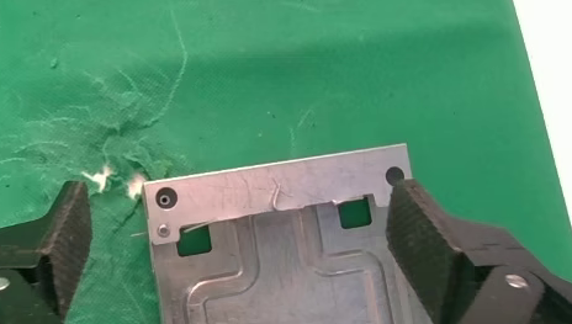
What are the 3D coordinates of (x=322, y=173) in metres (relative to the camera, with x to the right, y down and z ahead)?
(0.013, 0.004, 0.208)

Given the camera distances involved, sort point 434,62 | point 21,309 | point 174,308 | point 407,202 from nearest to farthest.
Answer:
point 21,309, point 407,202, point 174,308, point 434,62

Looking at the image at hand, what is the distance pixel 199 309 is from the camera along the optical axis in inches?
8.18

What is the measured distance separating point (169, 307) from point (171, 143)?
0.07 meters

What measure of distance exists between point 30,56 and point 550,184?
23.7 centimetres

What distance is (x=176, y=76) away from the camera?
22.2 cm

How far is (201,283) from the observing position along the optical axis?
0.21 meters

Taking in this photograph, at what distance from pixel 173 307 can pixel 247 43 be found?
0.11 m

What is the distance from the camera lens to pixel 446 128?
25.4 centimetres

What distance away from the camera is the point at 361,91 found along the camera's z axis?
0.24m

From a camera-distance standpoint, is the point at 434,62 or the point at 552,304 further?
the point at 434,62

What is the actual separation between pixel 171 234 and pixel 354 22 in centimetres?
12.8

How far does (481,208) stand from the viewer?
253 millimetres

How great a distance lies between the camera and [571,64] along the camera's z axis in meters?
0.28

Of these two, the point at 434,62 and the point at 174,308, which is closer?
the point at 174,308

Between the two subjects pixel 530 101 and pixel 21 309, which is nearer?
pixel 21 309

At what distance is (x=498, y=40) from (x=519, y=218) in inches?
3.30

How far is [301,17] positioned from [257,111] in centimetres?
4.8

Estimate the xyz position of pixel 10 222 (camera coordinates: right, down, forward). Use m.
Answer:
(-0.106, 0.023, 0.195)

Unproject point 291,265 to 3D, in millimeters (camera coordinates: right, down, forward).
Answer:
(2, 42, 221)

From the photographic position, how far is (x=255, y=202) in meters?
0.20

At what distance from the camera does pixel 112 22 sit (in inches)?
8.56

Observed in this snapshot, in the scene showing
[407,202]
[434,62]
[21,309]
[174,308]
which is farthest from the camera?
[434,62]
